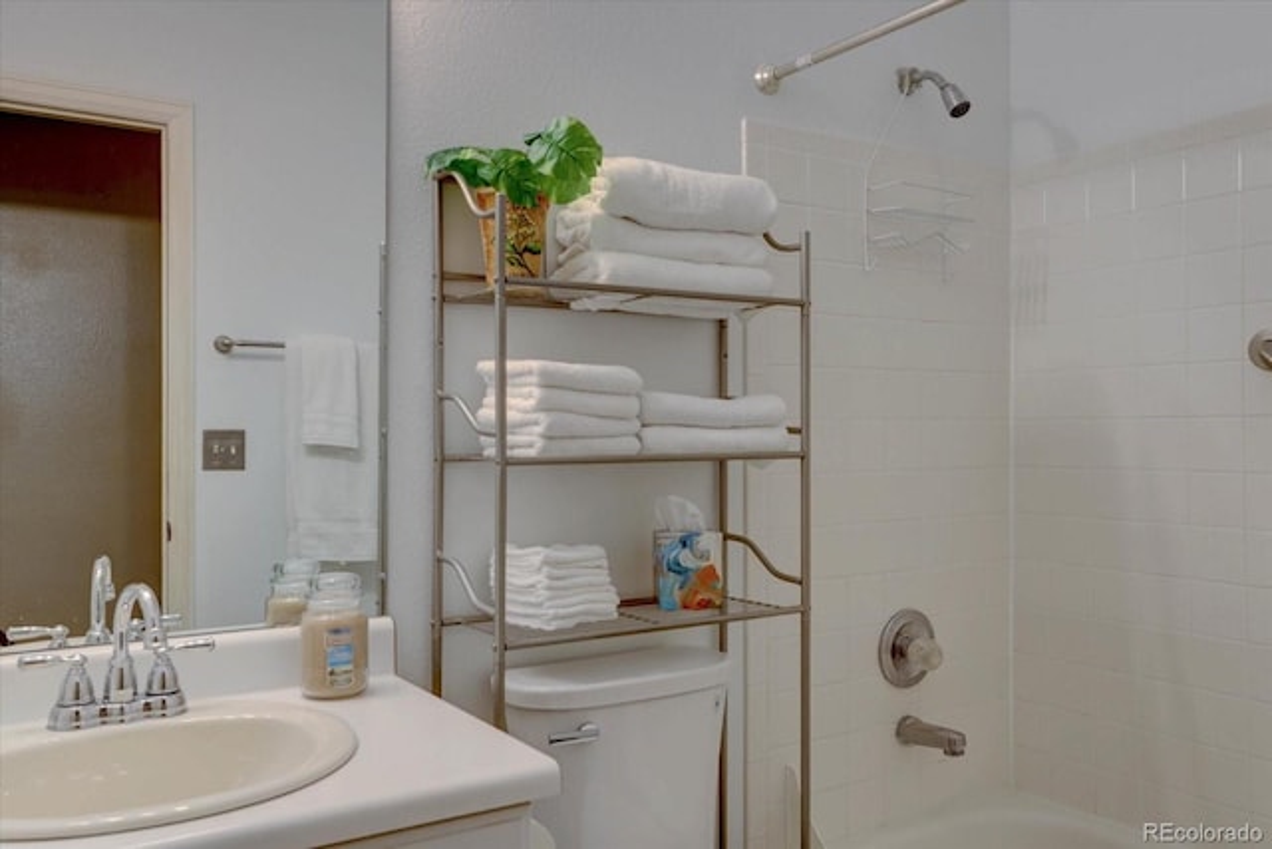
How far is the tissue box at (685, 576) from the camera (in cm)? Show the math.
Edges: (689, 531), (689, 610)
Real size ≈ 13.5 cm
Size in the image = 610 - 531 = 79 px
Focal length ≈ 1090 px
Distance from the camera = focal length * real size / size in the image = 1090 * 13.5 / 79 = 186.3 cm
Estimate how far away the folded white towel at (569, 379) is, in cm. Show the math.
Edges: (475, 370), (643, 382)
Real size ≈ 25.6 cm
Size in the image = sqrt((643 - 475)^2 + (382 - 370)^2) = 168 px
Distance from the camera = focal length * real size / size in the image = 1090 * 25.6 / 168 = 166.1 cm
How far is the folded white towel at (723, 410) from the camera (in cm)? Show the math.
Edges: (640, 409), (787, 413)
Real size ≈ 24.4 cm
Size in the image = sqrt((787 - 640)^2 + (413 - 409)^2) = 147 px
Distance from the camera = focal length * real size / size in the image = 1090 * 24.4 / 147 = 180.9 cm
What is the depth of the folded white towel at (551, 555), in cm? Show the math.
Edges: (506, 556), (607, 554)
Real size ≈ 15.7 cm
Size in the image = sqrt((607 - 506)^2 + (556 - 554)^2) = 101 px
Distance from the camera = focal length * real size / size in the image = 1090 * 15.7 / 101 = 169.4 cm
